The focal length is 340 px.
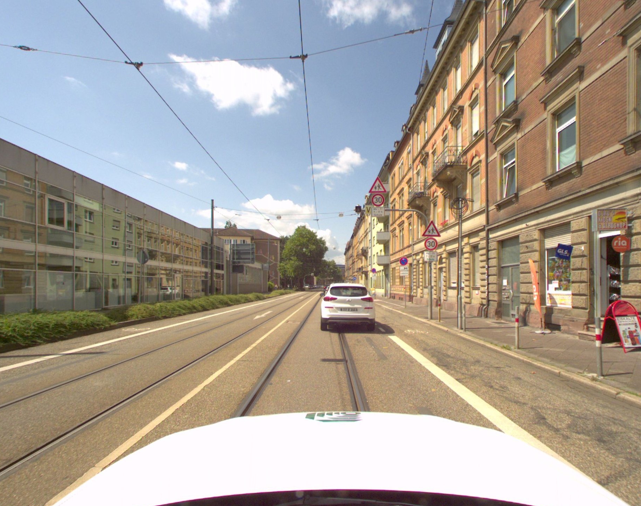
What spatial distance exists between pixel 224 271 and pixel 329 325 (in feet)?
110

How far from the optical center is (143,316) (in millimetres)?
14335

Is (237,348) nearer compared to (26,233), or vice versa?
(237,348)

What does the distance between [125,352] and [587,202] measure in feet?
40.8

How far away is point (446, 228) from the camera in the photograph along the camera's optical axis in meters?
20.3

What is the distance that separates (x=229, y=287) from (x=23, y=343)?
35.1 metres

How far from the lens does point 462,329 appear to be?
37.0 ft

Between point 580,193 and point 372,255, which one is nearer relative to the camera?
point 580,193

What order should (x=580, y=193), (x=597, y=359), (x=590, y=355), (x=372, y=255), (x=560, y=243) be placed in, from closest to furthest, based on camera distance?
(x=597, y=359)
(x=590, y=355)
(x=580, y=193)
(x=560, y=243)
(x=372, y=255)

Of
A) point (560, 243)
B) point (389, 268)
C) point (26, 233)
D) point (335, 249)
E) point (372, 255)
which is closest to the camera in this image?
point (560, 243)

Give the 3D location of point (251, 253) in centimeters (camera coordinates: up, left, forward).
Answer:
(-20, 890, 4410)

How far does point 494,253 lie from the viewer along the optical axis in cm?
1433

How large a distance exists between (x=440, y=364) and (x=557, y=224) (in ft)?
23.4

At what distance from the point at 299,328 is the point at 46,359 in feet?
22.9

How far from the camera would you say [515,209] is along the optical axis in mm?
12930

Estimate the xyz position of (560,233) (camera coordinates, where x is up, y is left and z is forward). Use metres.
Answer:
(0.58, -7.58, 10.62)

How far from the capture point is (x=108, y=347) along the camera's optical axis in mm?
8459

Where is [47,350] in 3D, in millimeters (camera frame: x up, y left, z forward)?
(-2350, 6573, 8169)

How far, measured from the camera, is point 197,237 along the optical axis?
3383 cm

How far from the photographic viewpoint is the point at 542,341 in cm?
865

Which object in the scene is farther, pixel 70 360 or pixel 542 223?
pixel 542 223

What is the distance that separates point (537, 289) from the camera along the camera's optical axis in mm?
10521

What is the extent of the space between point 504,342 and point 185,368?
780 cm
